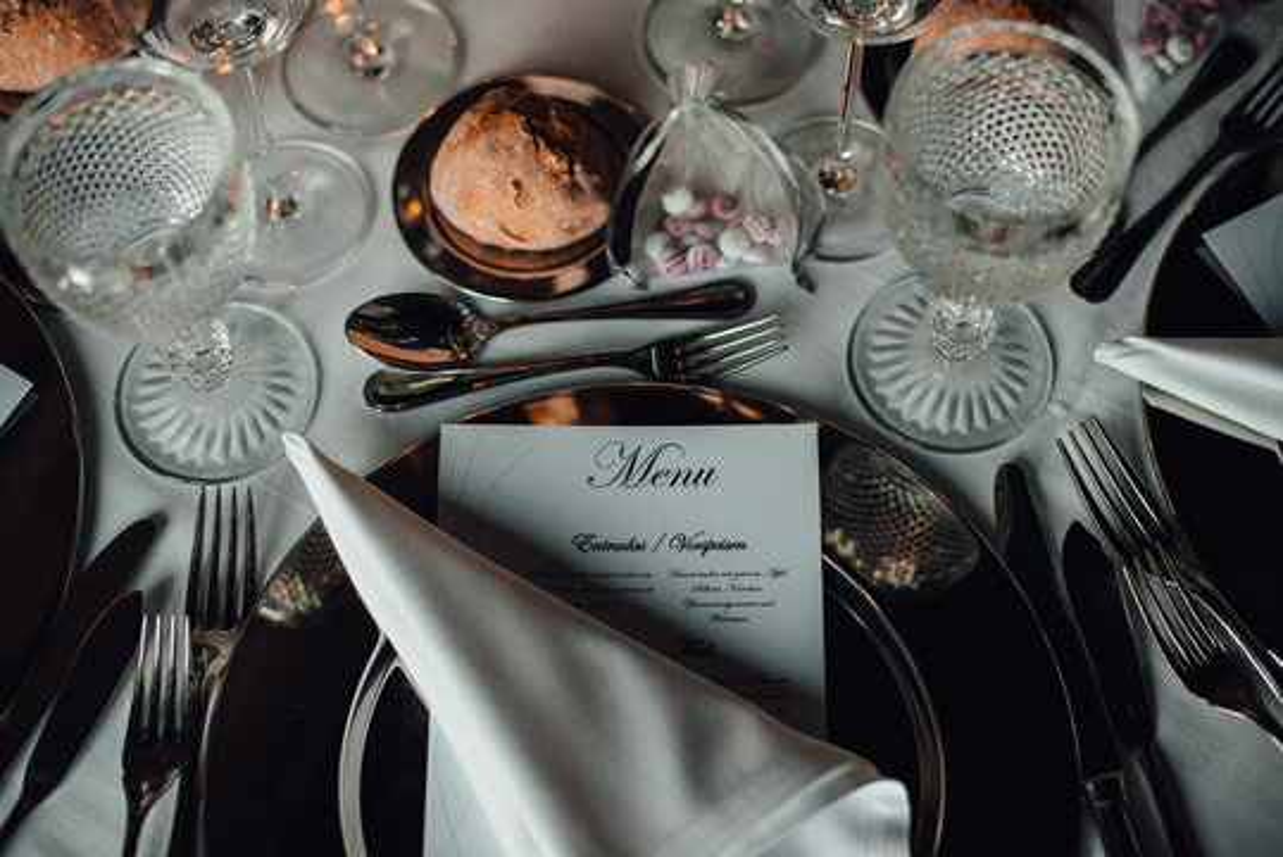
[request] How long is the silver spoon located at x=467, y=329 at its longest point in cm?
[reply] approx. 16.4 centimetres
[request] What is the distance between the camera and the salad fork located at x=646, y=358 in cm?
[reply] approx. 50.8 centimetres
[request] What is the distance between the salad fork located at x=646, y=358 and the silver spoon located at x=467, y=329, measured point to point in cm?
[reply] approx. 7.4 centimetres
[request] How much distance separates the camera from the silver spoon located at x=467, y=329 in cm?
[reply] approx. 51.6 centimetres
